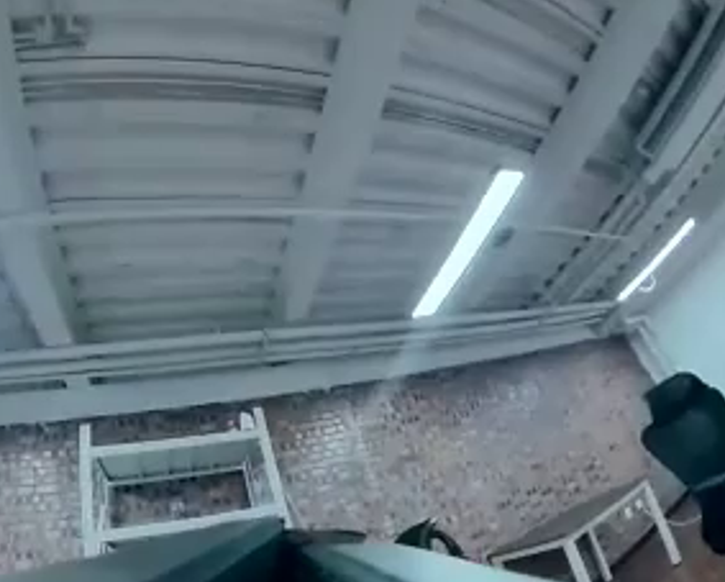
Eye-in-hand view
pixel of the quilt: Not in the image
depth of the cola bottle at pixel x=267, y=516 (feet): No cola bottle in this image
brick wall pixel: x=485, y=424
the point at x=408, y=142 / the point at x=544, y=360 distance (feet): 10.5
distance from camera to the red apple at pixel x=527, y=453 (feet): Not in the image
